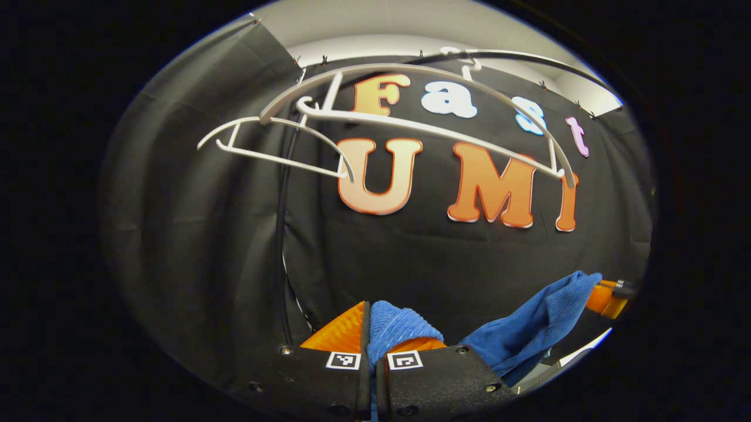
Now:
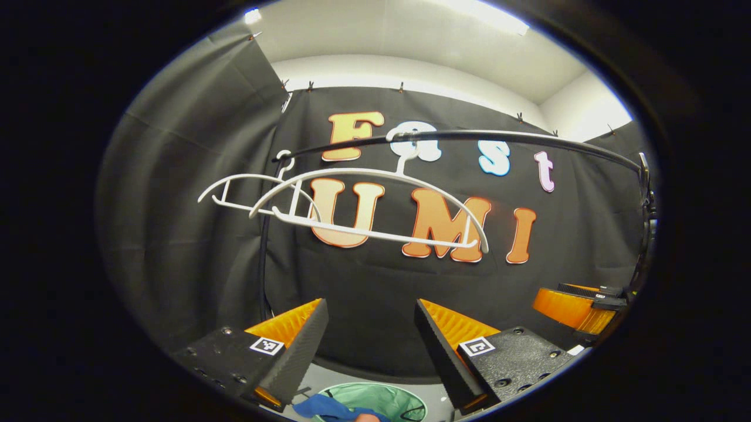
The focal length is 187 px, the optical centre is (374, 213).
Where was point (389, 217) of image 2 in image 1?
[430, 175]
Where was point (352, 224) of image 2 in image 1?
[388, 185]
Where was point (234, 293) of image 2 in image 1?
[252, 277]
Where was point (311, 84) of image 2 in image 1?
[325, 58]
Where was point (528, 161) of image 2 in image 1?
[562, 124]
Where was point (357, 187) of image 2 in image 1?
[390, 144]
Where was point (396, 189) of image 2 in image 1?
[436, 144]
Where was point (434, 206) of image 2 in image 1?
[479, 161]
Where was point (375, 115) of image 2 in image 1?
[400, 77]
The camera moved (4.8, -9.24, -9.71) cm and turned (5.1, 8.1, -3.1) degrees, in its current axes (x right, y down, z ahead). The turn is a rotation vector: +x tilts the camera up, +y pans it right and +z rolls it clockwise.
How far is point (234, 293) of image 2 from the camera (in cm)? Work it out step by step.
Match in image 1: (252, 277)
Lens distortion: too large to triangulate
Depth by eye ~ 55.0 cm
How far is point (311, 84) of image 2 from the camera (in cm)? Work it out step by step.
Match in image 1: (325, 58)
Lens distortion: too large to triangulate
Depth by eye ~ 83.0 cm
